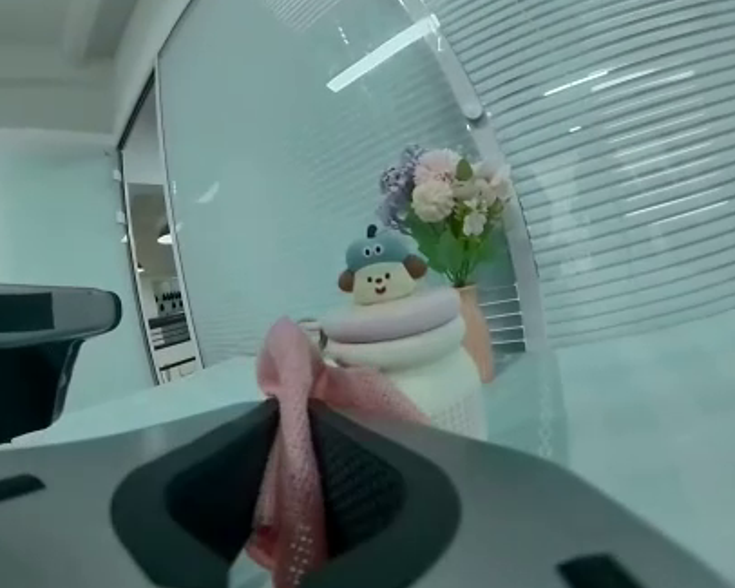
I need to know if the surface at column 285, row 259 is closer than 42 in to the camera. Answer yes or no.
Yes.

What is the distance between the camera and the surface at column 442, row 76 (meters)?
About 0.400 m.

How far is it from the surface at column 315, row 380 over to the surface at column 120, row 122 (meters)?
About 2.357 m.

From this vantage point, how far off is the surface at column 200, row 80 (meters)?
About 0.702 m.

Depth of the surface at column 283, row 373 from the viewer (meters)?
About 0.103 m.

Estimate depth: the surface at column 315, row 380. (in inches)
About 4.3 in.

